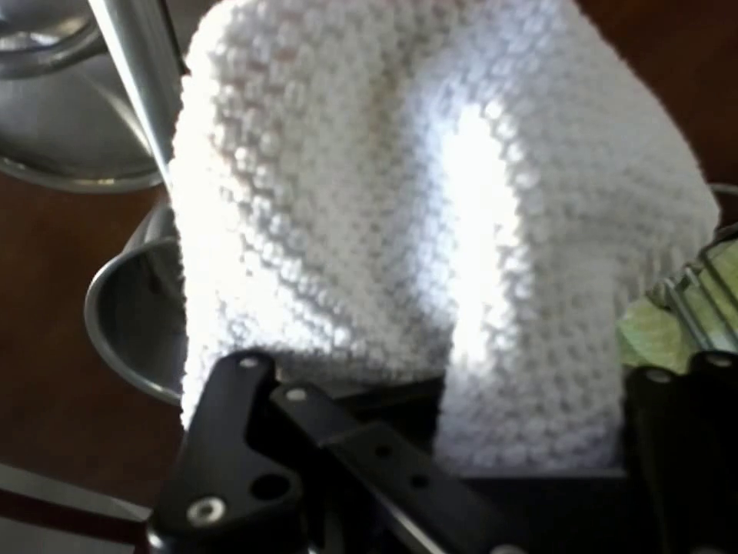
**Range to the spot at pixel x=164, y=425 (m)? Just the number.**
0.530

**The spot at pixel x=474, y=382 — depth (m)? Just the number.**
0.105

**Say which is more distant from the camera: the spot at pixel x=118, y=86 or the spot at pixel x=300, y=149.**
spot at pixel x=118, y=86

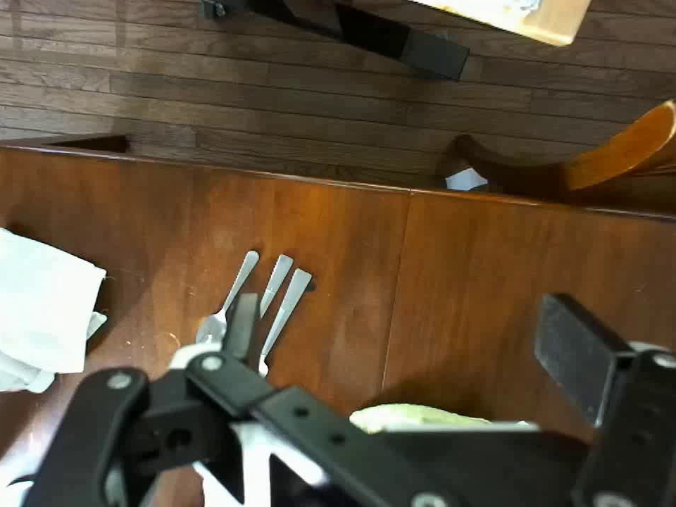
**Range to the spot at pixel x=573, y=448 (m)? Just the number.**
0.095

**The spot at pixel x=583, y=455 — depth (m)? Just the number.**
0.092

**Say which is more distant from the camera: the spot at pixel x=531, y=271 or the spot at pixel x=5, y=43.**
spot at pixel x=5, y=43

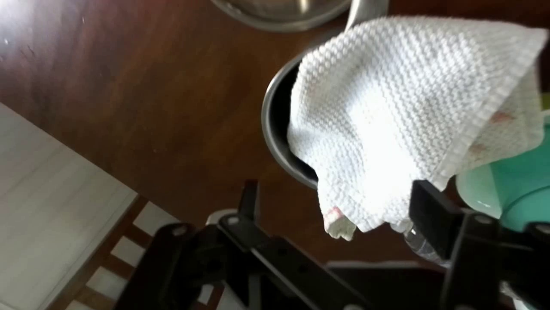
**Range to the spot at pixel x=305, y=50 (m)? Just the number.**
0.318

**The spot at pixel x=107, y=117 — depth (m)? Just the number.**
0.452

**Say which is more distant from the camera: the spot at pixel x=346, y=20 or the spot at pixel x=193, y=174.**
spot at pixel x=193, y=174

